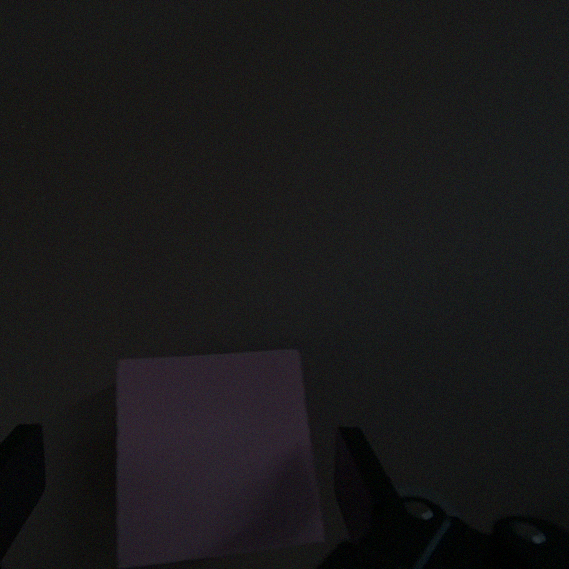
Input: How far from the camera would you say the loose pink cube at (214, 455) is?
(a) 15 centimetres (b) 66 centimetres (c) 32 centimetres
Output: a
